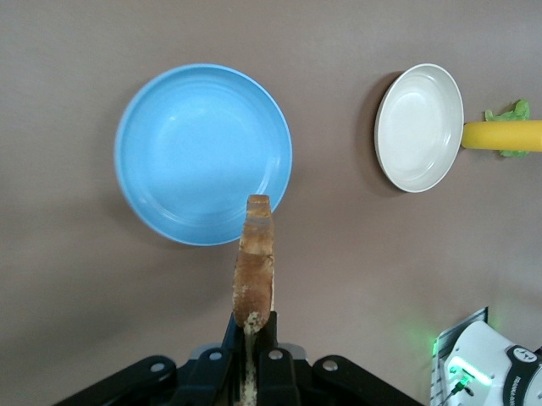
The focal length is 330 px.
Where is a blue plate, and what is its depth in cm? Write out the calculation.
Pixel: (204, 143)
Opposite edges: (133, 208), (271, 97)
Size in the image = √((271 - 133)² + (208 - 97)²) = 177 px
Actual size ≈ 19.9 cm
Depth = focal length × actual size / size in the image = 330 × 19.9 / 177 = 37.1 cm
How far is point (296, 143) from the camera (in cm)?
44.3
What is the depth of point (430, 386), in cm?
74.4
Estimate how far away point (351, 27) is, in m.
0.447
